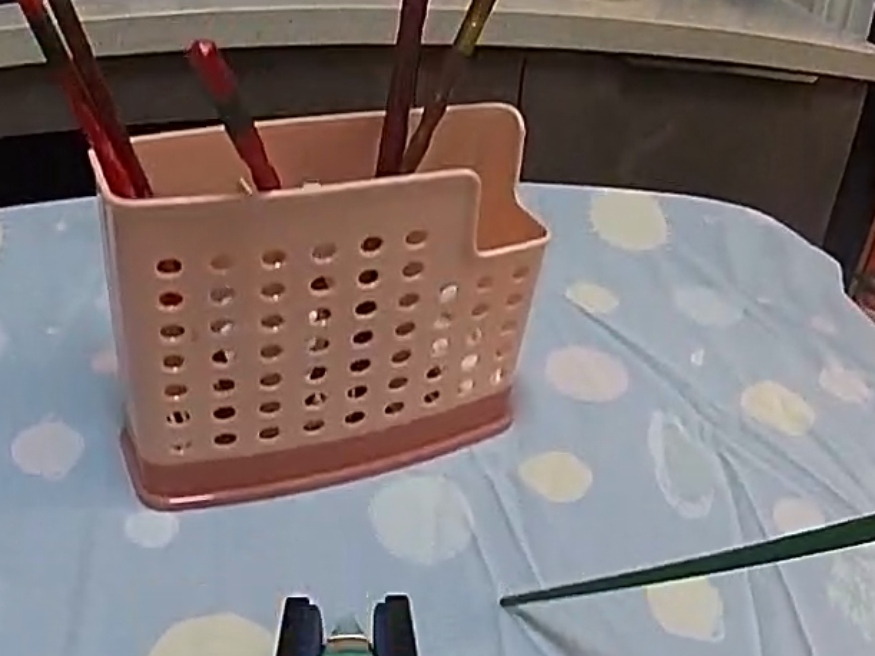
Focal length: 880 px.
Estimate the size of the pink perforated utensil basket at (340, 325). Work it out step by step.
Physical size ≈ 15.9 cm
Edge pixels: (312, 118), (350, 479)
Apparent size = √((350 − 312)² + (479 − 118)²) = 363 px
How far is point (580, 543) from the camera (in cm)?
37.2
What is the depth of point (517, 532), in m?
0.375
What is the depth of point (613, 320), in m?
0.508
